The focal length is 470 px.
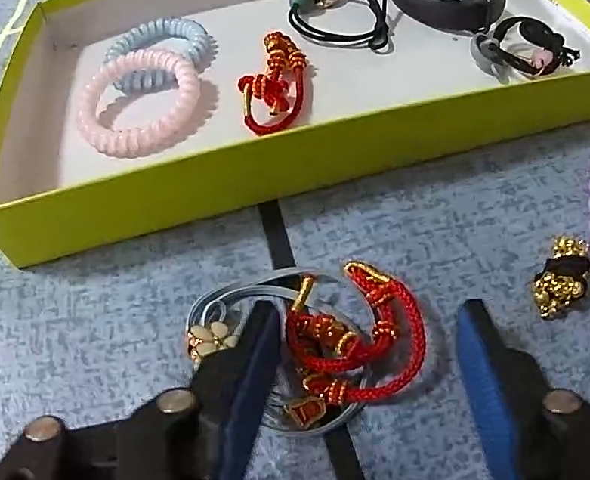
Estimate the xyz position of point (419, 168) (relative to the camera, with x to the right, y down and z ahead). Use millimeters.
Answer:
(45, -26, 164)

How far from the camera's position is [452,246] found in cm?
14.7

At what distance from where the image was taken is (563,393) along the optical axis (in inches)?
2.89

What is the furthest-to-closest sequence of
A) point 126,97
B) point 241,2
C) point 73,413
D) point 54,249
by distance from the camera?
point 241,2 → point 126,97 → point 54,249 → point 73,413

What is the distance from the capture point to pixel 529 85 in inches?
5.61

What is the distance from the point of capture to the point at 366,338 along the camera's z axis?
13.2cm

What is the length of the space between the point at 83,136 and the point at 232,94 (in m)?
0.067

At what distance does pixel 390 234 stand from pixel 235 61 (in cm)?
11.4

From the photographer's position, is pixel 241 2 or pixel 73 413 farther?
pixel 241 2

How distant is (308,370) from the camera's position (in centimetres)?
12.2

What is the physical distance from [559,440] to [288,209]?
11.3cm

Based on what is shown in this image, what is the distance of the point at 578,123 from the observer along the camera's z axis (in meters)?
0.175

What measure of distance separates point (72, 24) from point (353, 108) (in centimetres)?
16.7

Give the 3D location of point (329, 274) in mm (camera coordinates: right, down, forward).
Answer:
(11, 11, 145)

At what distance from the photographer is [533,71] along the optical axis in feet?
0.578

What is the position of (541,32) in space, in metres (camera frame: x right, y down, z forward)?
(0.116, -0.099, 0.184)

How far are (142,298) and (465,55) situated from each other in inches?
7.02

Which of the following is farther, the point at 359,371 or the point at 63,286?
the point at 63,286

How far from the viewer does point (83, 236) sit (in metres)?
0.145

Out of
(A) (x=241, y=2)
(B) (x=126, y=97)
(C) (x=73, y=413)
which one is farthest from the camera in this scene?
(A) (x=241, y=2)

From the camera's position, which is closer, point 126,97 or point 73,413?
point 73,413

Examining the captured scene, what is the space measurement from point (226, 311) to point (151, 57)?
11.6 centimetres

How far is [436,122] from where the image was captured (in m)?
0.146
